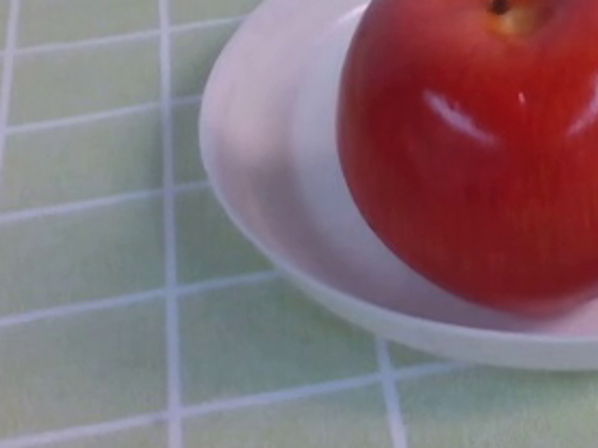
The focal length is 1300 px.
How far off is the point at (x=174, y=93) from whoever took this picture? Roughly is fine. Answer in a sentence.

Seen from the camera, the point at (x=174, y=93) lies at a depth of 385 mm.

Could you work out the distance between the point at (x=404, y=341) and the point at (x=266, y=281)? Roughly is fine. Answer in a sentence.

The point at (x=404, y=341) and the point at (x=266, y=281) are 48 mm apart.

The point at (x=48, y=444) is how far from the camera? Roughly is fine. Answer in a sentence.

Seen from the camera, the point at (x=48, y=444) lies at a depth of 290 mm.

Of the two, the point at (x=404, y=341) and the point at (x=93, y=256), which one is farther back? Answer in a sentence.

Checking the point at (x=404, y=341) against the point at (x=93, y=256), the farther from the camera turns out to be the point at (x=93, y=256).

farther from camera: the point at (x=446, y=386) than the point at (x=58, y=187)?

No.

